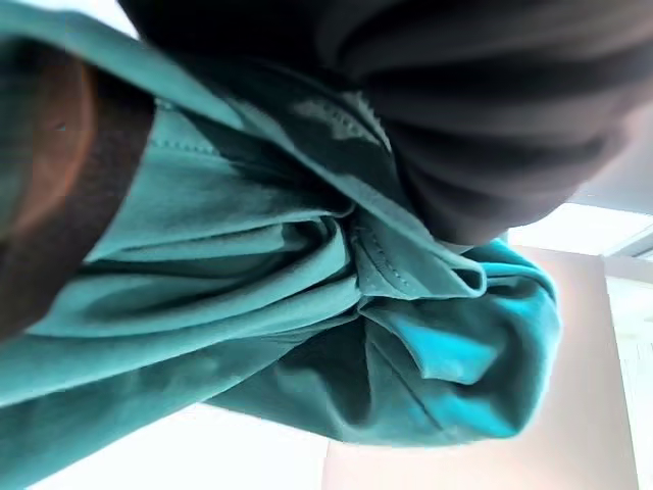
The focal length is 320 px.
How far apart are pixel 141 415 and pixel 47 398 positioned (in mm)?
24

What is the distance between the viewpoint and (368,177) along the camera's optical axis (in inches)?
3.39

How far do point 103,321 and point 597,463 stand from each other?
0.978m

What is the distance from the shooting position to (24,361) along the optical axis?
0.216 ft

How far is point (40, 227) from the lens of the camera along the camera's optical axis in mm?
60

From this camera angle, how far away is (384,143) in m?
0.090

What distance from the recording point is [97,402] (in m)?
0.091

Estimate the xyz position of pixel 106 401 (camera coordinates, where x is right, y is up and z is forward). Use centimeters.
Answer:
(-6.6, -4.0, 9.3)

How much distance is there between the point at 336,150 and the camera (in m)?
0.084

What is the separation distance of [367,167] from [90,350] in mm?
80

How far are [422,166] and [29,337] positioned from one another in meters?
0.094

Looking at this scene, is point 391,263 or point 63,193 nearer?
point 63,193

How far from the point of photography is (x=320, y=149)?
0.082m

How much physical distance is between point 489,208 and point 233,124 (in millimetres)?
64

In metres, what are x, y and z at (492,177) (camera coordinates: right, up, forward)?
(0.036, 0.020, 0.073)

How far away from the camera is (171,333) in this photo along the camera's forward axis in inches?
3.25

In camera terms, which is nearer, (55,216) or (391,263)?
(55,216)

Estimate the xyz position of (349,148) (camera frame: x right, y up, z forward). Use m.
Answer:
(0.004, 0.031, 0.086)

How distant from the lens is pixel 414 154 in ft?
0.244

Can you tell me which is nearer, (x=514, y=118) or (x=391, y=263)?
(x=514, y=118)
